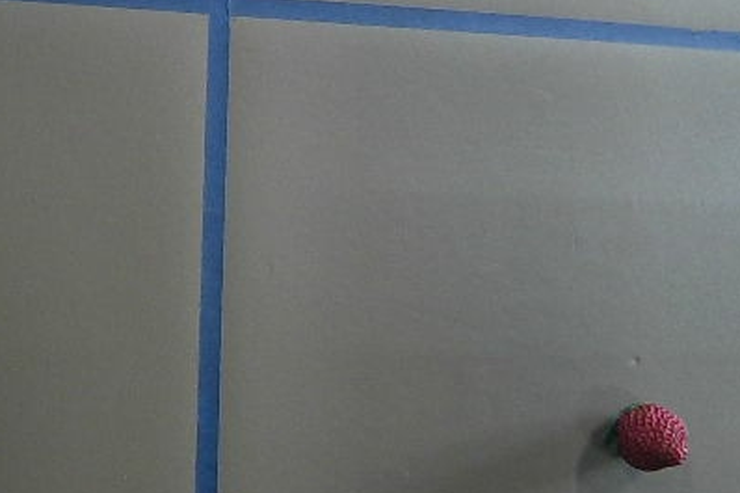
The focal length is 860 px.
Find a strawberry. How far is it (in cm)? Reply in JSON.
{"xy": [649, 432], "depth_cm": 38.9}
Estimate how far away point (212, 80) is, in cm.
39.0
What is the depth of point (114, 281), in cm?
38.2
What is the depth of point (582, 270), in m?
0.415
